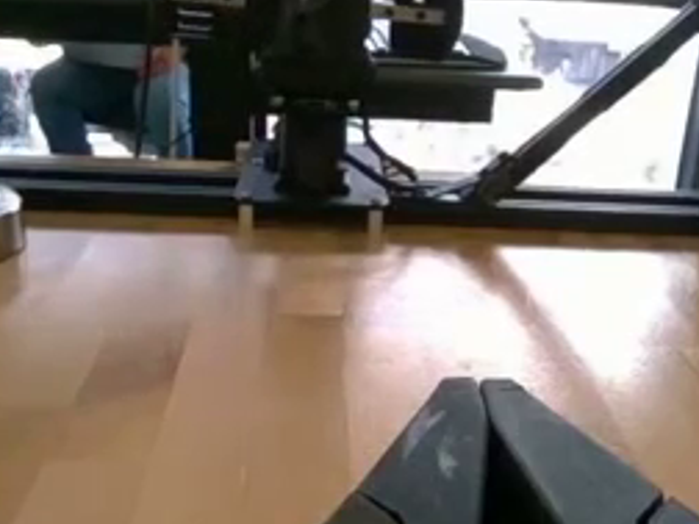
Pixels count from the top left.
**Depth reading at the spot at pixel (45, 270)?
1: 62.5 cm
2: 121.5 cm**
1

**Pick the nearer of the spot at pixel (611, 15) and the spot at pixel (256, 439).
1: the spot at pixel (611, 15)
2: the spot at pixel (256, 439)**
2

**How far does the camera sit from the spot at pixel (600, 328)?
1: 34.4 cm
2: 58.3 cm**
2

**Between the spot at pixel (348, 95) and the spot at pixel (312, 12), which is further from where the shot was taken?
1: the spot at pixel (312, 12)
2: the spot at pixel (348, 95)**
2

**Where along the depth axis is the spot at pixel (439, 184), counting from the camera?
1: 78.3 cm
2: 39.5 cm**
1

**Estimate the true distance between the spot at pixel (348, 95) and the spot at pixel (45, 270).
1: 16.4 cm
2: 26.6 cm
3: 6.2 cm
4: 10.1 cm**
2

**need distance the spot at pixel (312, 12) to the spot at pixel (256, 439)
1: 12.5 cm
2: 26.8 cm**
2

